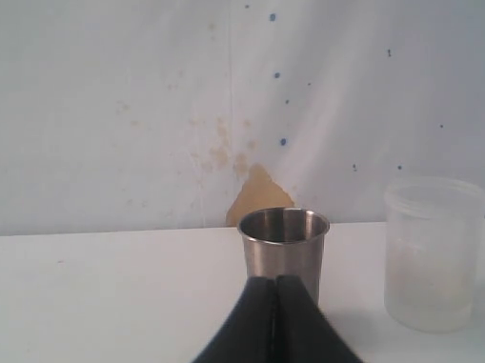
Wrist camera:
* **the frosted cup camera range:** 0.430 meters
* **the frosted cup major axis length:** 0.158 meters
